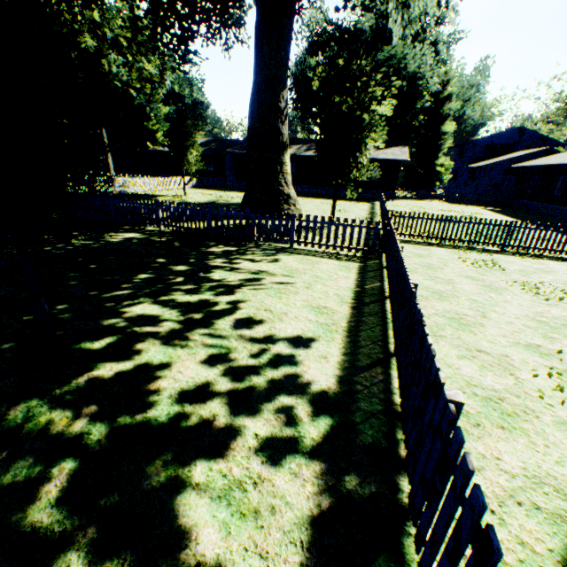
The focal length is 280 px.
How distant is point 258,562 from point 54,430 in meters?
2.57

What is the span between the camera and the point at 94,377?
153 inches

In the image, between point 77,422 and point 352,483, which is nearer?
point 352,483

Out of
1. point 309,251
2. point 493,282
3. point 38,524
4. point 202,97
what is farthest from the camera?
point 202,97

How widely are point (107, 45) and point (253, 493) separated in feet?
157

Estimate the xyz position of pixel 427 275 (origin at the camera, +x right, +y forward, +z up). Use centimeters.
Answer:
(446, 879, 26)

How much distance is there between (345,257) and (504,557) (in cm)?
847

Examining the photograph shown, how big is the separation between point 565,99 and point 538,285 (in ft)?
301

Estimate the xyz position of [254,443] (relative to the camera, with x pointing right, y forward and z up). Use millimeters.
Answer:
(-315, 3102, -1749)

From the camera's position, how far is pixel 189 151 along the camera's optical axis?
2408 centimetres

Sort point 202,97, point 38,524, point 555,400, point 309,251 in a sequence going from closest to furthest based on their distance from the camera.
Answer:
point 38,524
point 555,400
point 309,251
point 202,97

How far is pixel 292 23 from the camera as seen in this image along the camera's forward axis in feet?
47.5

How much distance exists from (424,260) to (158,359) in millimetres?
9410

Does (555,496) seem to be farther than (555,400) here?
No

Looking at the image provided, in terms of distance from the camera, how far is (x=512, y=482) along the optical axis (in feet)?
9.36

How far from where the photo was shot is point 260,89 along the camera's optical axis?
49.1ft

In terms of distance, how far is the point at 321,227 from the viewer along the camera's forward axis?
1050 cm

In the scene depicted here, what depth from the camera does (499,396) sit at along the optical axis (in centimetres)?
399

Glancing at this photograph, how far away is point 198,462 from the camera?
2.87 metres

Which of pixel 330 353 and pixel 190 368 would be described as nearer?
pixel 190 368

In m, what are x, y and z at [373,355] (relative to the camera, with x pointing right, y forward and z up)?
(1.50, 4.72, -1.20)

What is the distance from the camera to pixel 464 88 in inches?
1689

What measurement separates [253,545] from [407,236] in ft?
44.2
